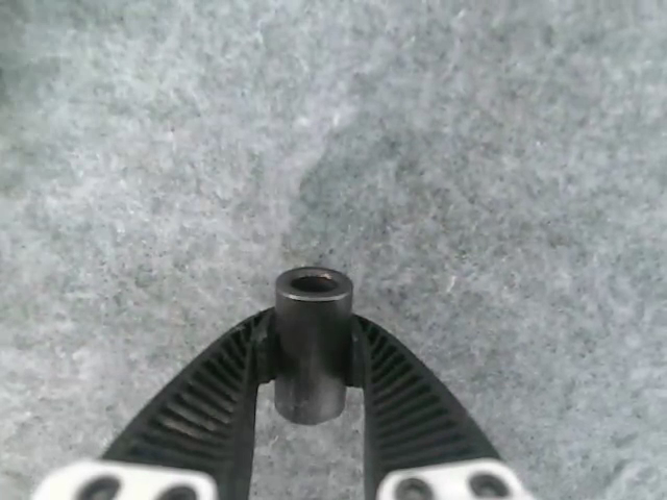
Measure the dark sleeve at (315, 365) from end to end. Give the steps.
Physical size ≈ 3.9 cm
Edge pixels: (314, 266), (317, 423)
Size in the image = √((317 − 314)² + (423 − 266)²) = 157 px
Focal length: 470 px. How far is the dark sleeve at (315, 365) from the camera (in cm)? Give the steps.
Depth = focal length × physical size ÷ size in the image = 470 × 3.9 ÷ 157 = 11.7 cm
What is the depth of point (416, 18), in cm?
12.6
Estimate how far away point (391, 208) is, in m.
0.133
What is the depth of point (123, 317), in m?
0.133
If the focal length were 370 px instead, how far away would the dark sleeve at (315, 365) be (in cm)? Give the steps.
Depth = focal length × physical size ÷ size in the image = 370 × 3.9 ÷ 157 = 9.2 cm
